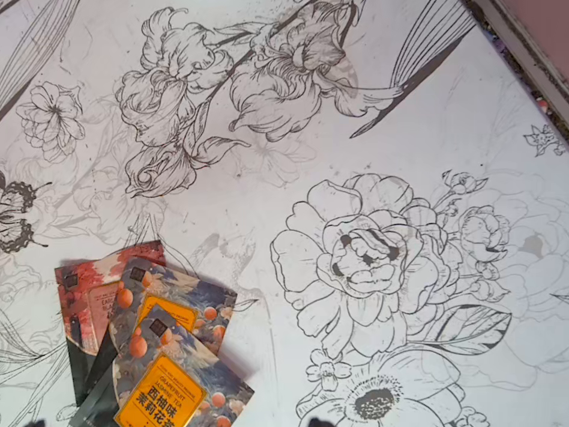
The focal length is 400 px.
[request] what depth is the spot at pixel (560, 164) at
(in cm) A rough figure will do.
[reply] 30
[request] Does the spot at pixel (192, 390) appear closer to the camera than the spot at pixel (18, 78) in this picture? (yes/no)
[reply] Yes
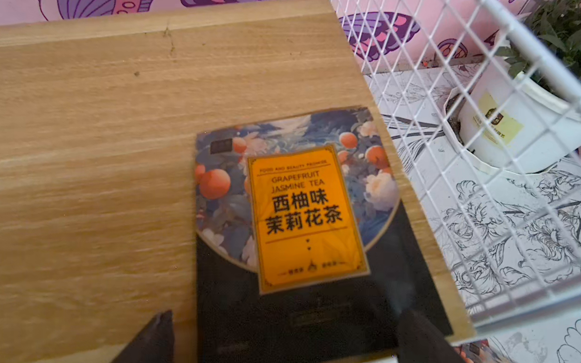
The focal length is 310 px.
[request] what depth is the spot at pixel (564, 184) at
(in cm) A rough figure will do.
[reply] 44
[request] Does the spot at pixel (195, 202) appear closer to the camera than the spot at pixel (108, 92) in this picture? (yes/no)
[reply] Yes
